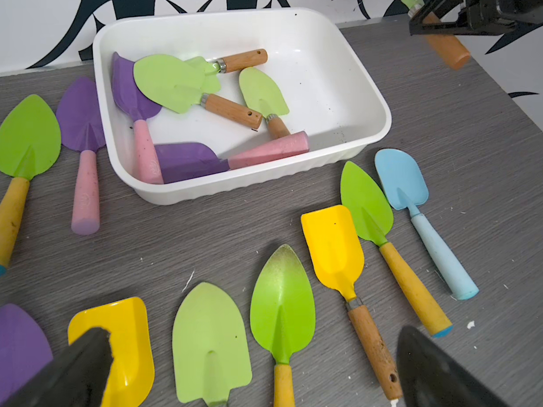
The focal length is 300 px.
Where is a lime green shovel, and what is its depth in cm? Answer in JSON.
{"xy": [213, 369], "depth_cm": 28.4}
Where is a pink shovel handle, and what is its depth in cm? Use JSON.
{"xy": [86, 196], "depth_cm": 31.6}
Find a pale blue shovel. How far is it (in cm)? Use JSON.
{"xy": [401, 178], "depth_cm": 43.1}
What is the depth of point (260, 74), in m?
0.461
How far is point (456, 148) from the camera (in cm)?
49.1
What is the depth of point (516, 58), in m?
0.618
